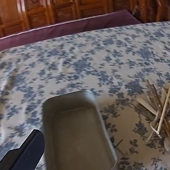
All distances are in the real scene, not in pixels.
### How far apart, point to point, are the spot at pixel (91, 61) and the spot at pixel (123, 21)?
730 mm

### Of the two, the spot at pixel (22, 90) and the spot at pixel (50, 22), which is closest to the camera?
The spot at pixel (22, 90)

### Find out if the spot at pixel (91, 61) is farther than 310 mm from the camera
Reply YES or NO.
YES

